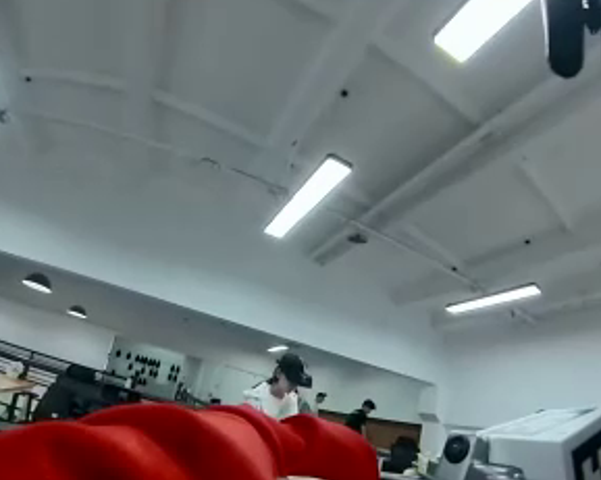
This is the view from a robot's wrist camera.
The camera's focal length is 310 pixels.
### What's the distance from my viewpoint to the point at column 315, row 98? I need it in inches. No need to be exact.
In camera coordinates, the point at column 315, row 98 has a depth of 111 inches.

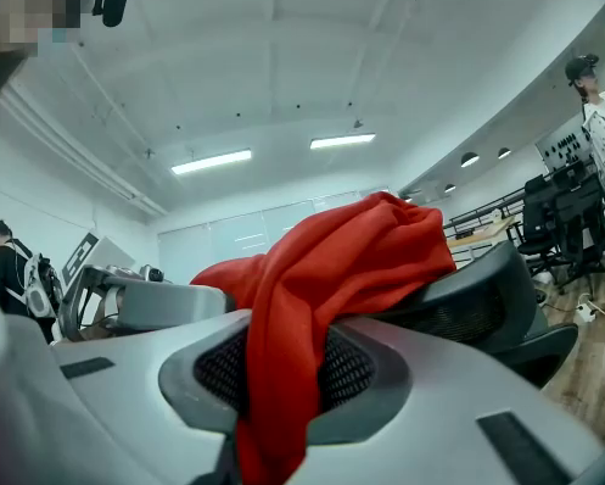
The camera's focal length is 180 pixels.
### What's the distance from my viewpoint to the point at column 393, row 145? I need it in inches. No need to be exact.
In camera coordinates, the point at column 393, row 145 has a depth of 153 inches.

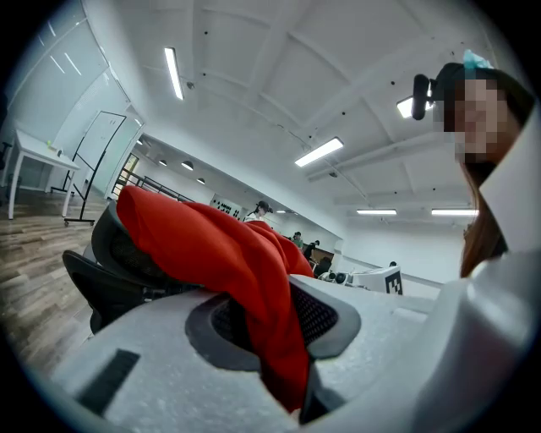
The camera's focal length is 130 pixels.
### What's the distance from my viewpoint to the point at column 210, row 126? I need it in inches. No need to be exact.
In camera coordinates, the point at column 210, row 126 has a depth of 126 inches.

